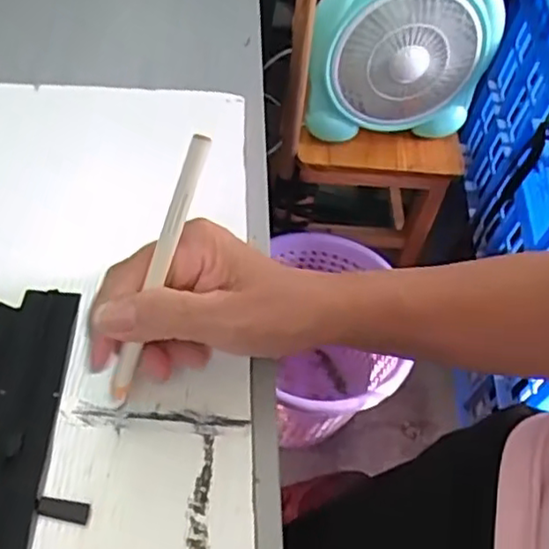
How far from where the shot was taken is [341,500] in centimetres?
55.3

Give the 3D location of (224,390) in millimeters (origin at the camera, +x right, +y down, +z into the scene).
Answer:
(-27, 62, 357)

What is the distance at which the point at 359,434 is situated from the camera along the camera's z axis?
112.6 cm

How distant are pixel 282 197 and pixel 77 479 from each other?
66.9 cm

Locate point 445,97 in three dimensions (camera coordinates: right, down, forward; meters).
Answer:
(0.218, -0.227, 0.859)

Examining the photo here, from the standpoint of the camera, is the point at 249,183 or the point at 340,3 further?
the point at 340,3

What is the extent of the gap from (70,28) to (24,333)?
0.53 metres

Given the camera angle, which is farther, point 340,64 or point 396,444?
point 396,444

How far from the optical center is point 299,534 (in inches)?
21.24

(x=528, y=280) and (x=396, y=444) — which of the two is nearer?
(x=528, y=280)

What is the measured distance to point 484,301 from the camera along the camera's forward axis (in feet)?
1.25

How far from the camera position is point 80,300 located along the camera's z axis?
1.237 ft

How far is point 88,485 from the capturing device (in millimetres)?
323

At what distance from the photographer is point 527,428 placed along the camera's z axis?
1.526 ft

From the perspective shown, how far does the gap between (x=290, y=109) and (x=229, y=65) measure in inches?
4.88

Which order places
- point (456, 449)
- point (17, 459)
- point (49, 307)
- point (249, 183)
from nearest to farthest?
point (17, 459) < point (49, 307) < point (249, 183) < point (456, 449)

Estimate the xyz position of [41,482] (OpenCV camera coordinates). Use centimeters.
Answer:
(-11.2, 10.0, 31.8)

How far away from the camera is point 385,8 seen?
0.76 m

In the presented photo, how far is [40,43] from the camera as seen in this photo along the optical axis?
2.583 ft

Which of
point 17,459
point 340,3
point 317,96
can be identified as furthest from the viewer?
point 317,96

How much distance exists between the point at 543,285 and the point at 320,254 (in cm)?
62.7

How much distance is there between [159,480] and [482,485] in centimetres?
29.9

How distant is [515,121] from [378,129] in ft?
0.72
